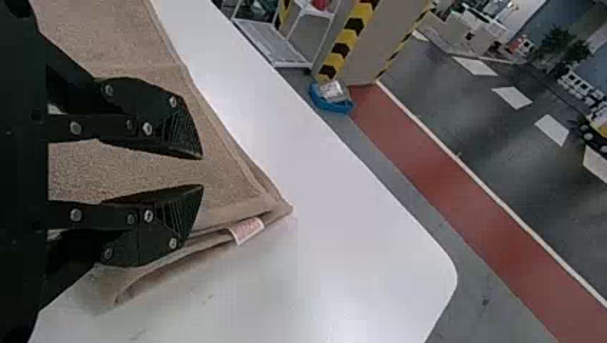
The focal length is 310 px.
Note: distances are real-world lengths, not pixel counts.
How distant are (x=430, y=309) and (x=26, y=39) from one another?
0.353 meters

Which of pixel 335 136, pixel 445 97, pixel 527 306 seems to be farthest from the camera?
pixel 445 97

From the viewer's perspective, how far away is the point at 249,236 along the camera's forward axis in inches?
10.43

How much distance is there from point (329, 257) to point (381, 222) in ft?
0.324

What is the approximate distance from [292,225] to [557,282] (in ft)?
8.410

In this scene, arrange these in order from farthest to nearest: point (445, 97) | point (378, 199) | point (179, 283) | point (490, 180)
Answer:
point (445, 97)
point (490, 180)
point (378, 199)
point (179, 283)

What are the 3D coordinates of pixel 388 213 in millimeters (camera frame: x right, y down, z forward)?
(99, 54, 384)

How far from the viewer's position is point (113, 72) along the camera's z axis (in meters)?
0.315

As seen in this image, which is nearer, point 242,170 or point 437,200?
point 242,170

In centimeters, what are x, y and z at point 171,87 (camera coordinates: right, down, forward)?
(-15.1, -9.1, 34.1)

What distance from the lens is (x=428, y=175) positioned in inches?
88.63

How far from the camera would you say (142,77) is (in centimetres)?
32.9

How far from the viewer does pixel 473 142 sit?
3207 millimetres

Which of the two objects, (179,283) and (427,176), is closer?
(179,283)

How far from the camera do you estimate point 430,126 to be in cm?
292.3

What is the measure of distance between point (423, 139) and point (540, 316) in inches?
57.27

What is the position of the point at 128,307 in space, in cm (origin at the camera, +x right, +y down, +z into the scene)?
(-11.4, 8.7, 19.5)

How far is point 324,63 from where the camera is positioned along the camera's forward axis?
2.324 m

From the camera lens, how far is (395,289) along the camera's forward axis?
30.9 cm

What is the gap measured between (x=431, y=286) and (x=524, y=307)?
6.171 feet

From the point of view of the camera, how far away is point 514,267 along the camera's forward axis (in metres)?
1.957

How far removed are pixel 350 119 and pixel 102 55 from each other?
2026 millimetres

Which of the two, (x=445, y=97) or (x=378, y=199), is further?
(x=445, y=97)
